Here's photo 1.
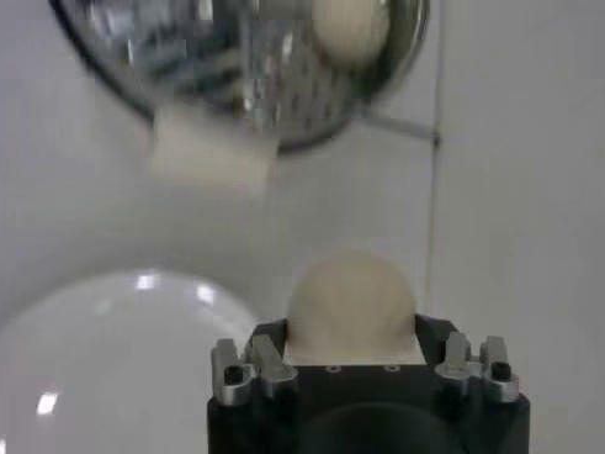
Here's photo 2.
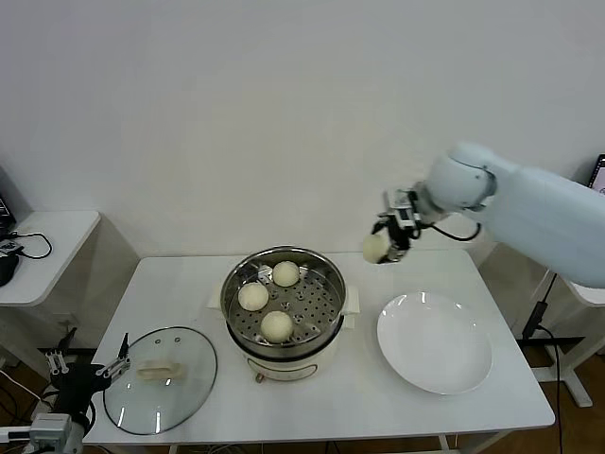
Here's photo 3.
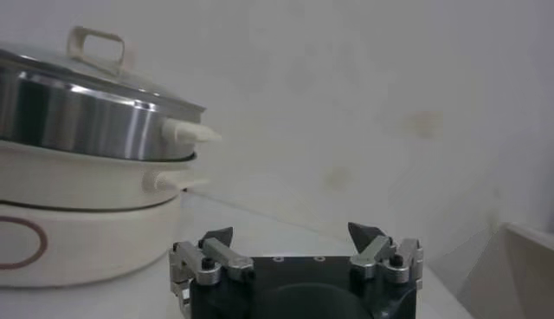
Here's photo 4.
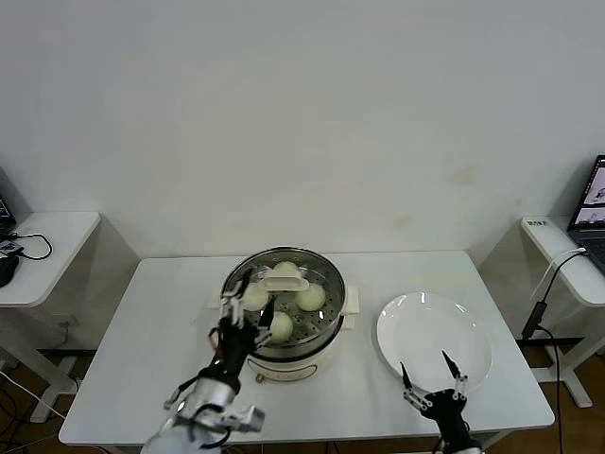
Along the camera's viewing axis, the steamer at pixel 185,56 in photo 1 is 340 millimetres out.
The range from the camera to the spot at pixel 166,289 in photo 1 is 441 millimetres.
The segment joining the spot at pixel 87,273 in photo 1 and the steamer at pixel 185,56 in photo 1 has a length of 244 millimetres.
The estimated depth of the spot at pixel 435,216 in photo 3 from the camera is 657 millimetres.
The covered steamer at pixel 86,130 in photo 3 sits 265 millimetres from the camera.
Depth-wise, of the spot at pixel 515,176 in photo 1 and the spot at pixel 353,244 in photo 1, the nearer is the spot at pixel 515,176 in photo 1.
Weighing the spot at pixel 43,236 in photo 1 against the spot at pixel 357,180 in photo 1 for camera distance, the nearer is the spot at pixel 43,236 in photo 1.
